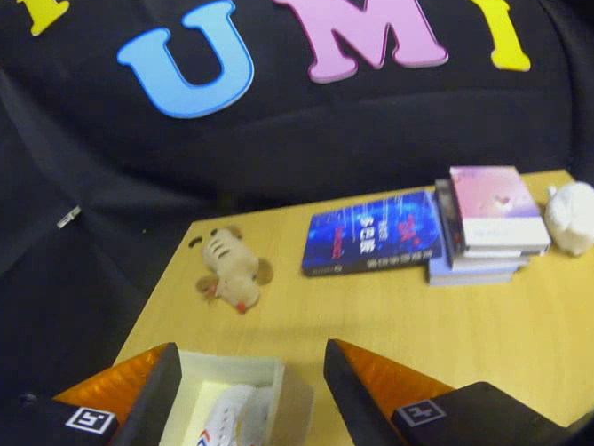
(1) Range to the dark blue book at pixel column 370, row 233? Spell it out.
Solution: fifty-six centimetres
(2) What is the distance between the camera and the small tan plush toy at pixel column 231, row 267? Spell it out.
Solution: fifty-eight centimetres
(3) Farther one, the wooden table at pixel column 475, row 337 or pixel column 384, row 290?
Solution: pixel column 384, row 290
(4) How far back from pixel column 426, row 299 is pixel column 468, row 137 along the optical axis? Spell it out.
Solution: eighteen centimetres
(5) is pixel column 328, row 314 behind pixel column 169, row 89 depth-wise
Yes or no?
Solution: no
